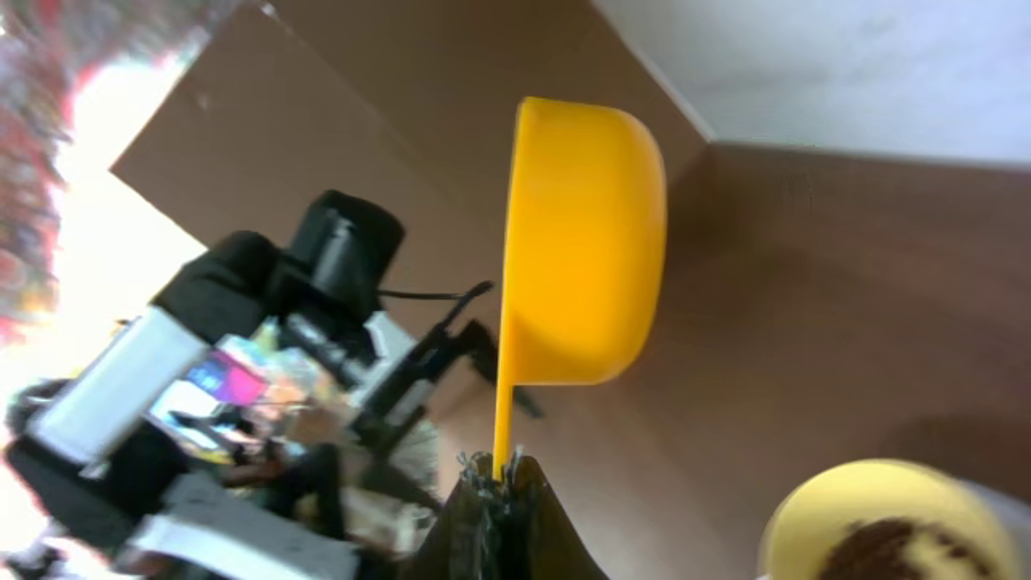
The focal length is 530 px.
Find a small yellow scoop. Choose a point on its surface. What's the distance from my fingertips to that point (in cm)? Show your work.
Where the fingertips would meet: at (510, 481), depth ≈ 9.5 cm
Small yellow scoop: at (585, 242), depth ≈ 9.6 cm
Forward = object depth − fingertip depth = 9.6 − 9.5 = 0.1 cm
Right of the fingertips ≈ 1.4 cm
Down from the fingertips ≈ -4.3 cm
Distance = √(forward² + right² + down²) = √(0.1² + 1.4² + (-4.3)²) = 4.5 cm
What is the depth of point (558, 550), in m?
0.061
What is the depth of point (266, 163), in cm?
92.6
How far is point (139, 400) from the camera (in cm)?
41.4
